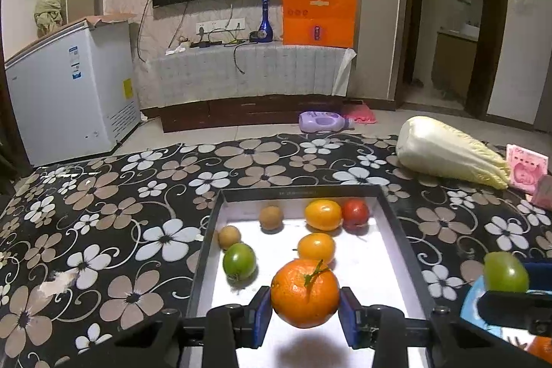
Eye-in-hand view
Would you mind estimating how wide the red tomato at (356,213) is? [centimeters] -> 2.8 centimeters
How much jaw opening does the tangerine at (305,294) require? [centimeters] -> 3.6 centimeters
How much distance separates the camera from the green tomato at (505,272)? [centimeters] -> 11.7 centimeters
